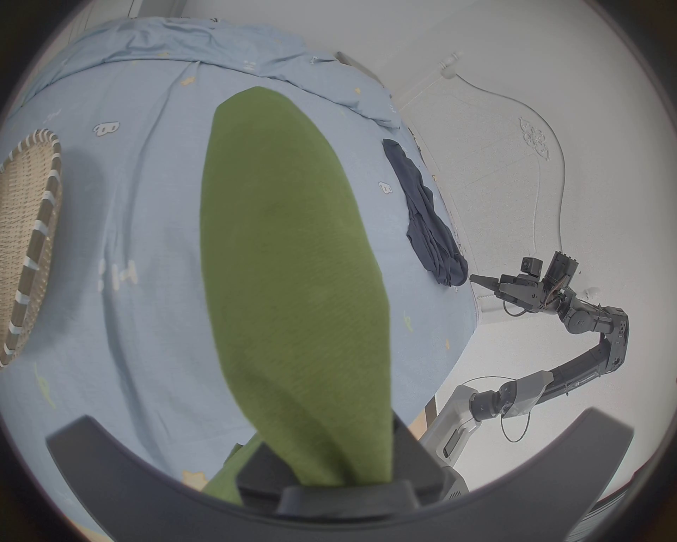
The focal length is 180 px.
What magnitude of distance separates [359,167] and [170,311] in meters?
0.466

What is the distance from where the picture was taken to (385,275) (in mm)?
368

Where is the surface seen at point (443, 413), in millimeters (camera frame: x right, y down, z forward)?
(285, 385, 374)

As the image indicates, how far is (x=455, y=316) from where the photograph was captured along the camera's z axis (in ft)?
1.811

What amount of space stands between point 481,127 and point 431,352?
3.396 feet

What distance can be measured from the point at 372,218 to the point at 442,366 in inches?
17.23

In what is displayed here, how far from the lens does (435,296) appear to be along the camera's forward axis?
1.608 ft

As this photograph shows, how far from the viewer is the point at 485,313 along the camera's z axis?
73.0cm

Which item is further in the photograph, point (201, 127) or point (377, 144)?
point (377, 144)

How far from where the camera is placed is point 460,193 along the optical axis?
766 mm

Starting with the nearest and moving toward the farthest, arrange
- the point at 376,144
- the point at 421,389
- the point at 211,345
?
the point at 211,345, the point at 421,389, the point at 376,144

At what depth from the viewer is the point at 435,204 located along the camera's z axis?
71.7 cm

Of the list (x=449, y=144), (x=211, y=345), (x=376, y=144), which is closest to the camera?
(x=211, y=345)

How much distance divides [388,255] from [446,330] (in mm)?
323

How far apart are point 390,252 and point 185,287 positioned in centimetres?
37.4

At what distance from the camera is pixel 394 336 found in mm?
339

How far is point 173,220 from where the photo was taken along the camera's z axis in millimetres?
164

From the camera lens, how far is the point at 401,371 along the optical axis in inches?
12.93

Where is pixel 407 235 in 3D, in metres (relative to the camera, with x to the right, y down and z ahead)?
(0.187, -0.095, 0.468)

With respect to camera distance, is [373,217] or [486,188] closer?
[373,217]

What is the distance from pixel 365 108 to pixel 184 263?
0.732 m

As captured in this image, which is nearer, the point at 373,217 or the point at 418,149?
the point at 373,217

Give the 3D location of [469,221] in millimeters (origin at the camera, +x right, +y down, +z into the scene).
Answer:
(638, -242, 754)
